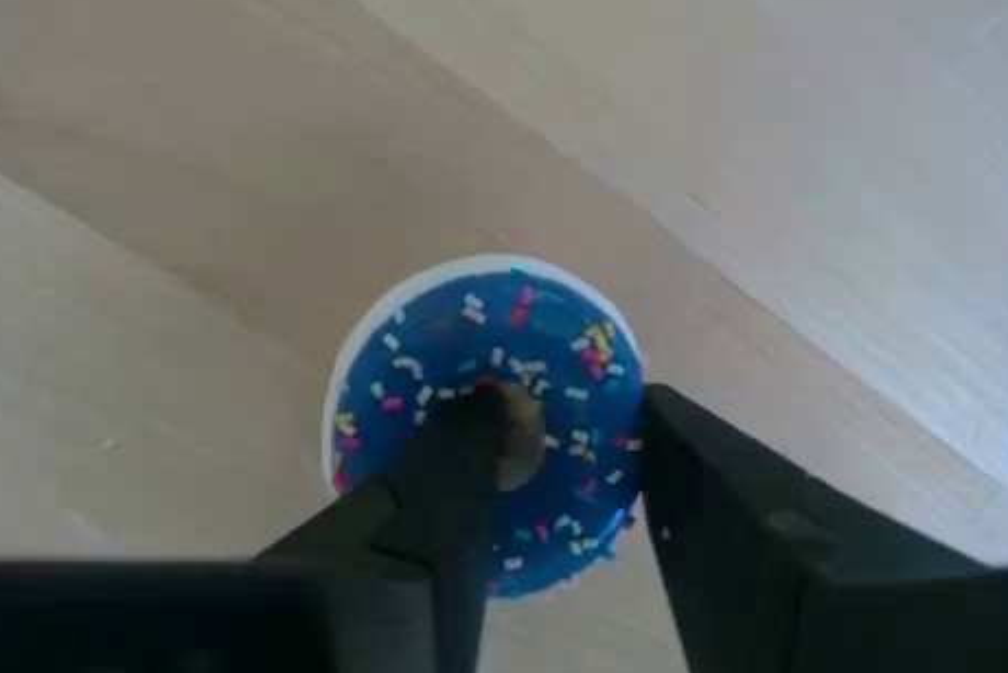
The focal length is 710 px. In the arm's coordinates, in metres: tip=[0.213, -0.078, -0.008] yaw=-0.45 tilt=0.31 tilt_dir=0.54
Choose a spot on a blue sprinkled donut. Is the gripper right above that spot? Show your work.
Blue sprinkled donut: at (494, 318)
Where the gripper would land: (578, 424)
Offset right in the image ≈ -0.016 m
Offset up in the image ≈ 0.019 m
Image right, in the arm's axes = (cos(yaw), sin(yaw)) = (cos(-0.45), sin(-0.45)) = (0.900, -0.435)
Image up, in the arm's axes = (-sin(yaw), cos(yaw)) = (0.435, 0.900)
Move = offset right × image right + offset up × image up = -0.016 × (0.900, -0.435) + 0.019 × (0.435, 0.900) = (-0.006, 0.024) m
Target = tip + move = (0.213, -0.078) + (-0.006, 0.024) = (0.207, -0.054) m
Distance to move = √((-0.006)² + 0.024²) = 0.025 m
Lined up (within 0.02 m)? 0.025 ≥ 0.02, so no
